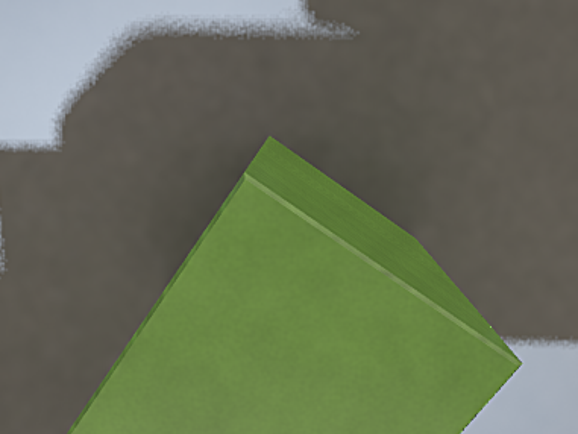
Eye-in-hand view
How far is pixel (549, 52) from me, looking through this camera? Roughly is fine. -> 114 millimetres
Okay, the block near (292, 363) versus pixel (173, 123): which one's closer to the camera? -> The block near (292, 363)
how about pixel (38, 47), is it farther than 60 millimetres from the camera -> Yes
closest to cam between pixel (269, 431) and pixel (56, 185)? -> Pixel (269, 431)
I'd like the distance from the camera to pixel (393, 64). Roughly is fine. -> 115 millimetres
